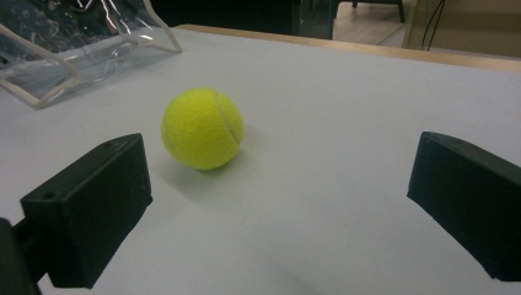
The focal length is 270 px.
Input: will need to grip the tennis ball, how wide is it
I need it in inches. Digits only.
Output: 2.4
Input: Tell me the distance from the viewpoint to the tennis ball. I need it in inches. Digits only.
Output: 7.6
